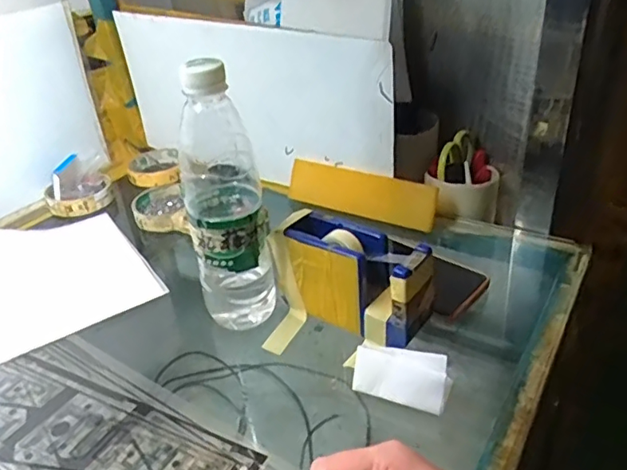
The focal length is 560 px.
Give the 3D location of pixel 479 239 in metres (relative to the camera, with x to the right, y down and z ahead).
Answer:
(0.183, 0.005, 0.619)

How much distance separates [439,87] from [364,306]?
0.370 metres

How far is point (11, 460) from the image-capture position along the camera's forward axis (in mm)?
397

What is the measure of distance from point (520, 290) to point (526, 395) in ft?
0.769

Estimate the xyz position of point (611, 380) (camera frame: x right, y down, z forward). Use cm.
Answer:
(67.0, 32.7, 125.9)

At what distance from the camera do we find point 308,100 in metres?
0.649

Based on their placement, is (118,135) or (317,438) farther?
(118,135)

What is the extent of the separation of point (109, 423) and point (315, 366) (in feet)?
1.126

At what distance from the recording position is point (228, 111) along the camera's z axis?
0.434m

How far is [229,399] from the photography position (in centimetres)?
63.9

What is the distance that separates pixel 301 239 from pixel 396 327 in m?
0.107

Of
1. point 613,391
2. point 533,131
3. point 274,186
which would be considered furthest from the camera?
point 613,391

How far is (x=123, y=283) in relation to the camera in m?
0.585

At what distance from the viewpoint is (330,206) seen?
26.67 inches

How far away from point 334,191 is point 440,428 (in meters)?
0.289

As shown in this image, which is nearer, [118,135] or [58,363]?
[58,363]

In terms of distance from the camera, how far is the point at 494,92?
0.641m

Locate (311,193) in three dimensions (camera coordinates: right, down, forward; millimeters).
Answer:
(-2, -51, 688)

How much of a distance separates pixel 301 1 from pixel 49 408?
1.774 feet

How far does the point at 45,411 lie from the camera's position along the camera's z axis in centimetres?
43.5

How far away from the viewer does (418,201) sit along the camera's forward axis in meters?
0.607

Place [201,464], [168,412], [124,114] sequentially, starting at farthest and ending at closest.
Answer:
[124,114]
[168,412]
[201,464]

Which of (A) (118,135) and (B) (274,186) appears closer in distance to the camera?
(B) (274,186)
